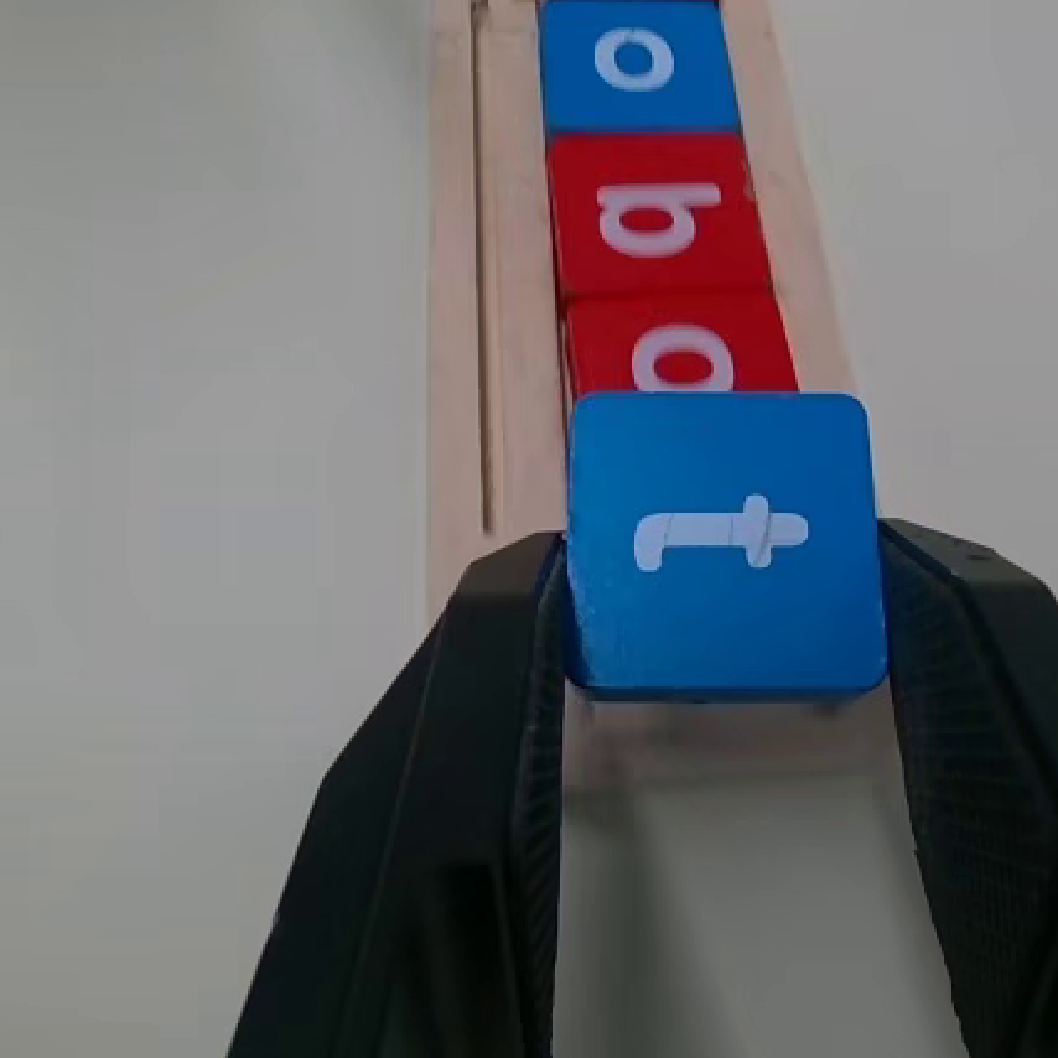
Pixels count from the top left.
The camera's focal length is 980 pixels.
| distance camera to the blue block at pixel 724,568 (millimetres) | 96 |
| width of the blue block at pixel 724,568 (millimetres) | 31 |
